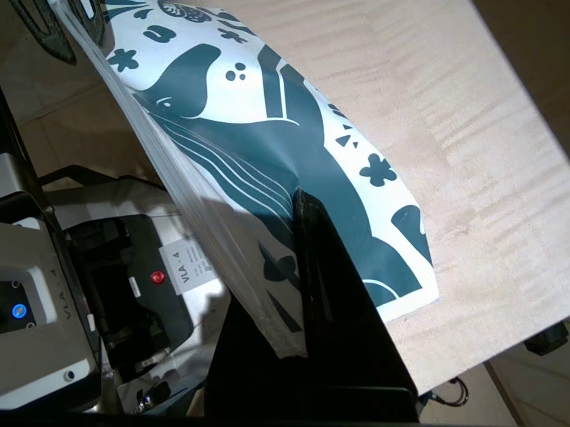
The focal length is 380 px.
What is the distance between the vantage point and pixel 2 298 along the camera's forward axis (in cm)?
42.3

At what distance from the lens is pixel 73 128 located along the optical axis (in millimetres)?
1033

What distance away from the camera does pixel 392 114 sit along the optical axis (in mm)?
285

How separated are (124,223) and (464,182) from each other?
0.669 meters

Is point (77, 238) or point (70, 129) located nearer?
point (77, 238)

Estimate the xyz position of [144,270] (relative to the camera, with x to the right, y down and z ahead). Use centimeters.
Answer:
(-28.0, 11.3, 74.5)

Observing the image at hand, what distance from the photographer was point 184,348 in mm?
726

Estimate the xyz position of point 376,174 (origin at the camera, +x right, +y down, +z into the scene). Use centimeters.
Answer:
(3.1, -1.4, 13.5)

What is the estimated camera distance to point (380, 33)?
0.965 feet

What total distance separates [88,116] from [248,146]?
3.579 feet

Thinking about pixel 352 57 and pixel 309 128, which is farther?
pixel 352 57

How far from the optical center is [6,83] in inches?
41.21

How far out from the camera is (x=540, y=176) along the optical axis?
287mm

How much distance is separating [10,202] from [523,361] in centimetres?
99.7

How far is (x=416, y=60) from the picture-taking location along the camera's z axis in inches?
11.53

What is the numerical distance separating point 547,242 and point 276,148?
24.3cm

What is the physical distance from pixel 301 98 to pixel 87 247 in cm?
77.9

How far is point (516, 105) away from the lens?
0.294 m

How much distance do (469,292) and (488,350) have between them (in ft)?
0.130

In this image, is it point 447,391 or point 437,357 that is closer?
point 437,357

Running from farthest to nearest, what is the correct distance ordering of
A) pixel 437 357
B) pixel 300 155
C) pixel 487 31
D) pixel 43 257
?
1. pixel 43 257
2. pixel 487 31
3. pixel 437 357
4. pixel 300 155

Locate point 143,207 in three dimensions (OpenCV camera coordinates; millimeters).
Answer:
(-287, -12, 761)

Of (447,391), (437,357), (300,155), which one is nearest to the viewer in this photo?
(300,155)
